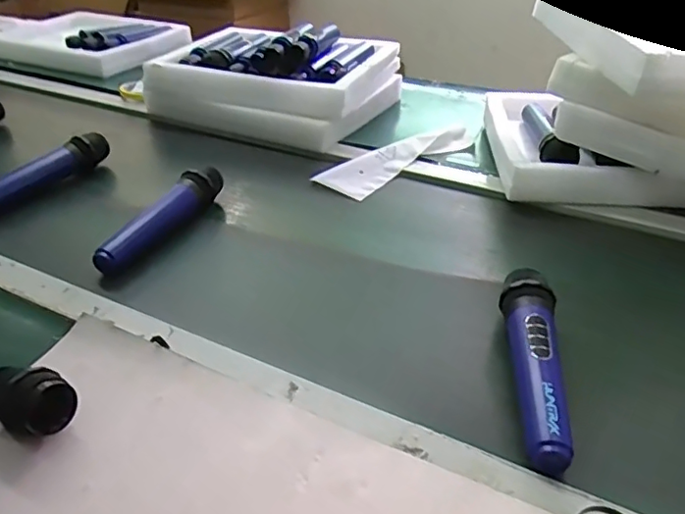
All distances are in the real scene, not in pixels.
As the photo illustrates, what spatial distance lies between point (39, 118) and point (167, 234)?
0.538 metres

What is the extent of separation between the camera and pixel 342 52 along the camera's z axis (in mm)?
1000

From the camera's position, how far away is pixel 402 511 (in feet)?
1.272

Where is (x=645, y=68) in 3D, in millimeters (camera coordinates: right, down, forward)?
(310, -193, 595)

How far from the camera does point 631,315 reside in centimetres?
61.5

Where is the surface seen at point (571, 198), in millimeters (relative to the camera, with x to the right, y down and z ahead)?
(287, -73, 728)

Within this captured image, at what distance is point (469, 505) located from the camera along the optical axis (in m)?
0.389

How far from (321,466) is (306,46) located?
0.685 m

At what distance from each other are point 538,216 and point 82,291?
536 millimetres

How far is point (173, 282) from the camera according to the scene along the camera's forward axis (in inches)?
25.98

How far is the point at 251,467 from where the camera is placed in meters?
0.413

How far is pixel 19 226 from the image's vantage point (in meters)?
0.769

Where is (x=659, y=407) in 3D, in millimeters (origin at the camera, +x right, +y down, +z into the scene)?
(300, 142, 549)

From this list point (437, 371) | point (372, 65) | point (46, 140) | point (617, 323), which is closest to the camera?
point (617, 323)

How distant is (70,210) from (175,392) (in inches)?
17.85

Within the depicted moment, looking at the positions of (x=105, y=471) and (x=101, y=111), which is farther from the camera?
(x=101, y=111)

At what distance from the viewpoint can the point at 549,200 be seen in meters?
0.736

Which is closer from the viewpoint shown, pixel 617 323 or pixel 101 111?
pixel 617 323

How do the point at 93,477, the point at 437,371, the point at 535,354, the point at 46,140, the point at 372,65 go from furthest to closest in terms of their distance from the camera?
the point at 46,140 > the point at 372,65 > the point at 437,371 > the point at 535,354 > the point at 93,477

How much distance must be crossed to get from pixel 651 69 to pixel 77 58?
1.008 m

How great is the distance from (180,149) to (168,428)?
672mm

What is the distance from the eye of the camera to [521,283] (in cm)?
52.8
